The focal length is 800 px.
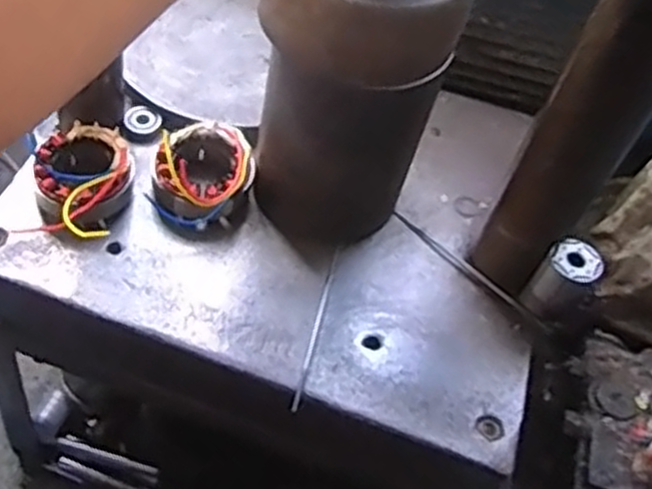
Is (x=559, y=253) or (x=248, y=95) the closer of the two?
(x=559, y=253)

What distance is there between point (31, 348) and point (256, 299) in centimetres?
23.6

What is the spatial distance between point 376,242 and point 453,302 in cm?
8.0

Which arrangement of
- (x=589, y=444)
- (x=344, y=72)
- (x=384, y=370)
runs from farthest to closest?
(x=589, y=444)
(x=384, y=370)
(x=344, y=72)

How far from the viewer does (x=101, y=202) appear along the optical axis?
2.168 feet

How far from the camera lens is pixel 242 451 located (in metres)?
0.846

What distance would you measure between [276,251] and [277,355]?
3.83 inches

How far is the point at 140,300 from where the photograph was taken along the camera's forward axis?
2.089ft

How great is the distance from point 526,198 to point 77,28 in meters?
0.405

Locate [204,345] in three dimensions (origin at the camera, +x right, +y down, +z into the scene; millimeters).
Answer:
(-97, 78, 628)

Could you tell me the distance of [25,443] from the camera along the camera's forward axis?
0.880m

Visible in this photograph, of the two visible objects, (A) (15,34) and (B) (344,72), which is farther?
(B) (344,72)

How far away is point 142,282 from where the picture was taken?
2.119 ft

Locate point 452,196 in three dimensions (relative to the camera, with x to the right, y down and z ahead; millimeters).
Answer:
(111, -45, 758)

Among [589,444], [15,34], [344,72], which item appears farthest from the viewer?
[589,444]

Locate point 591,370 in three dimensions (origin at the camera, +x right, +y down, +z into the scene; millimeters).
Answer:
(233, 110, 784)

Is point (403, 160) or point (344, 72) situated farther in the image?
point (403, 160)

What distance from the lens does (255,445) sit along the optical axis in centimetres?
82.3

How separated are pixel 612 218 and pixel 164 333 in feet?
1.540

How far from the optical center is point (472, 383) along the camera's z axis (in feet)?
2.138

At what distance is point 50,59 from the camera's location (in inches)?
12.70

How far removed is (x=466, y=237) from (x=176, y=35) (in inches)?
13.80

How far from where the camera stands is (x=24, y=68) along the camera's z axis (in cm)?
31.2
